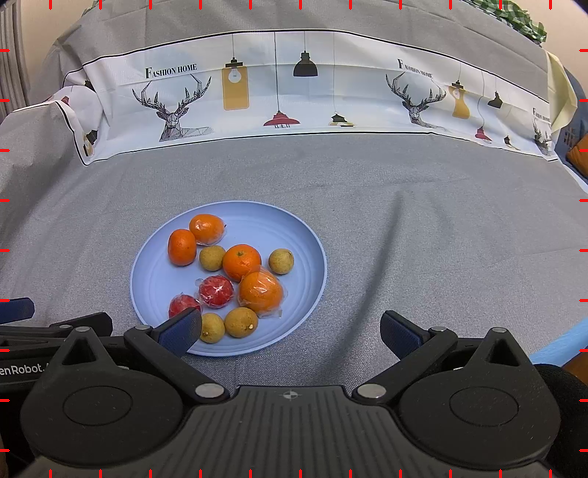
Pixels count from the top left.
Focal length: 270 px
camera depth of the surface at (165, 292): 260 mm
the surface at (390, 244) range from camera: 320 mm
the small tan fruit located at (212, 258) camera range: 272 mm
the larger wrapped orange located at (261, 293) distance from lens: 230 mm
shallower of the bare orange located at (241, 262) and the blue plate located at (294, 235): the bare orange
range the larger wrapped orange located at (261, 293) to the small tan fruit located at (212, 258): 74 mm
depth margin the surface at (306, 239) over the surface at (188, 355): 84 mm
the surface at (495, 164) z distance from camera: 526 mm
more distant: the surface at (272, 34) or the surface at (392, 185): the surface at (272, 34)
